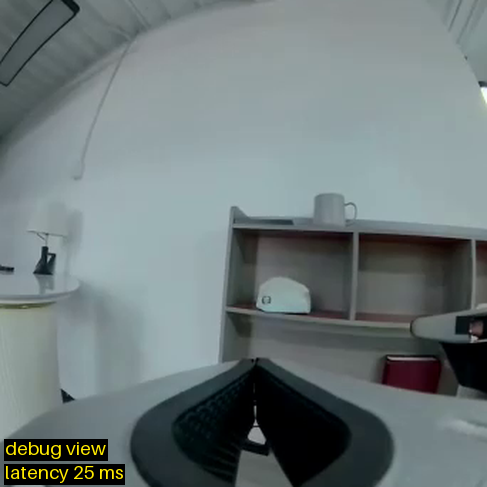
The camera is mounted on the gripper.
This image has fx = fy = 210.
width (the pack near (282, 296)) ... 3.4 inches.
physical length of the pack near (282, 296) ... 5.1 inches.
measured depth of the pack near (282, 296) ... 20.1 inches.
